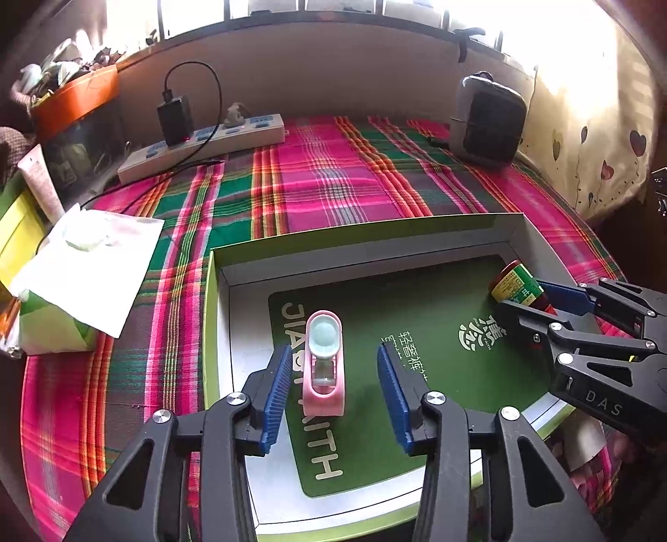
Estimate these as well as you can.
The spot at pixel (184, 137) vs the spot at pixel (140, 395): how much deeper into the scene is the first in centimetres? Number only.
16.2
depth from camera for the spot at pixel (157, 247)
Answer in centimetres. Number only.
18.2
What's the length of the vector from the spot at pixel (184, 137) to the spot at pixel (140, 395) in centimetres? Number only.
33.1
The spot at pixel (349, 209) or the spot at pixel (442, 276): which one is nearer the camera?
spot at pixel (442, 276)
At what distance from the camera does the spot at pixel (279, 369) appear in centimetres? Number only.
9.7
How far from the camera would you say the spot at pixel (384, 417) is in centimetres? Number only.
11.4
